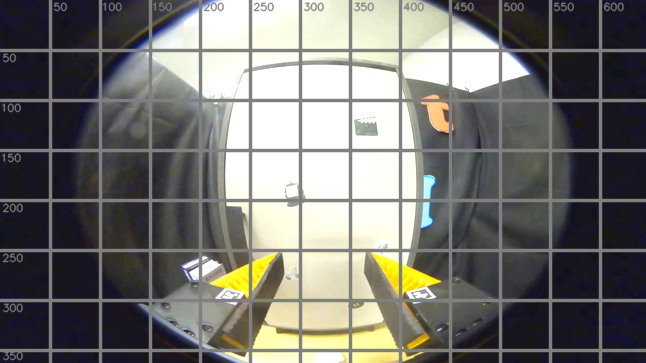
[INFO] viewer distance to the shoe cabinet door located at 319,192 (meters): 0.255
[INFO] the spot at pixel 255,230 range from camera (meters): 0.255
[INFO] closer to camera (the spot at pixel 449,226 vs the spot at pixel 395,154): spot at pixel 395,154
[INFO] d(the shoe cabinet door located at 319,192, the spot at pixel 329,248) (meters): 0.107
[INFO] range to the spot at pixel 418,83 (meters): 0.607
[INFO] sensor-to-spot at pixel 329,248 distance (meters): 0.253
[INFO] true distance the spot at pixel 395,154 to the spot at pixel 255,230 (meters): 0.271
